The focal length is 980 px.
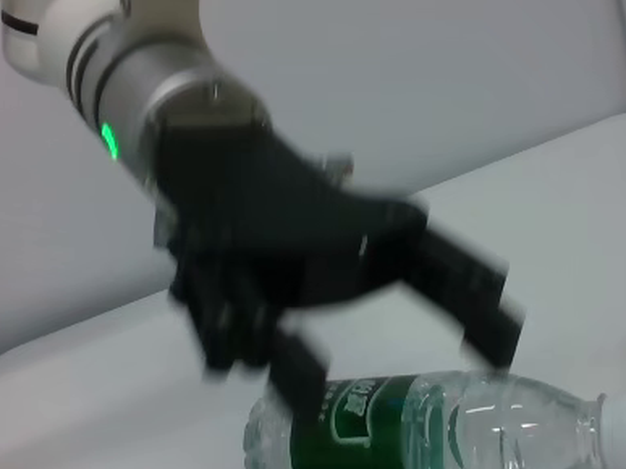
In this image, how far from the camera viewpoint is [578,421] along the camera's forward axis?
382 millimetres

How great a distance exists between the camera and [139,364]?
68.6 cm

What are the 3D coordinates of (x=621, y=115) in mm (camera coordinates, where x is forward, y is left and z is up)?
(868, -277, 107)

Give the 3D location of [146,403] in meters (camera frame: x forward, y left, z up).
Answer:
(0.625, 0.105, -0.107)

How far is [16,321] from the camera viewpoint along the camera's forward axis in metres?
0.836

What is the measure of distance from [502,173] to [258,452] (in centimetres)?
45.7

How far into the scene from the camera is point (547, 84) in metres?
0.861

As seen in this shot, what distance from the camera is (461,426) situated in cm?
38.6

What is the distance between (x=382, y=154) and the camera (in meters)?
0.858

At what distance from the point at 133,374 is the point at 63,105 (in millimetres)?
243

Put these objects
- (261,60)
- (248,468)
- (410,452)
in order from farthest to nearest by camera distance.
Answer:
(261,60), (248,468), (410,452)

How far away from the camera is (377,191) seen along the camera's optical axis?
2.846ft

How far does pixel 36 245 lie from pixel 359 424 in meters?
0.491

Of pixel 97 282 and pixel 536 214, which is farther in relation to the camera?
pixel 97 282

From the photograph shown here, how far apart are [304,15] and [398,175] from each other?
159 mm

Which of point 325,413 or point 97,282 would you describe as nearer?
point 325,413

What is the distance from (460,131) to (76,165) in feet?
1.065

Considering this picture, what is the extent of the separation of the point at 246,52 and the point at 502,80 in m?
0.222

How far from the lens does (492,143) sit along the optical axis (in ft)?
2.857

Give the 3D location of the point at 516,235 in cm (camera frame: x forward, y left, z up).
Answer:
(68.9, -14.5, 0.0)

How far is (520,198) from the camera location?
757mm

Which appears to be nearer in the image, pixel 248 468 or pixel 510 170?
pixel 248 468

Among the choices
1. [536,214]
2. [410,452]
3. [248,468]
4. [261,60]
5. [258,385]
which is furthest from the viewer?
[261,60]
